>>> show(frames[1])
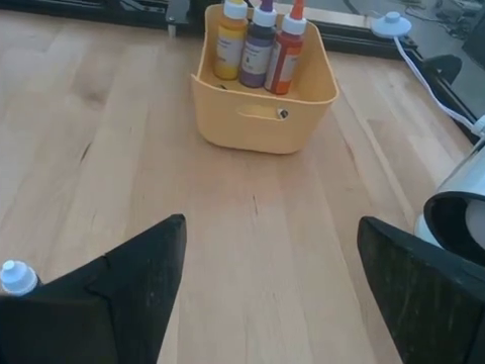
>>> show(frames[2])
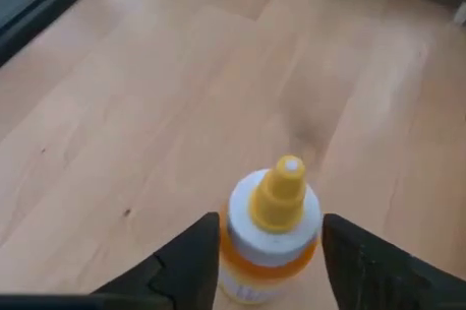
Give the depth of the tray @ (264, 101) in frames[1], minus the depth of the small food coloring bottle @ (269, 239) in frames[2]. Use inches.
7.4in

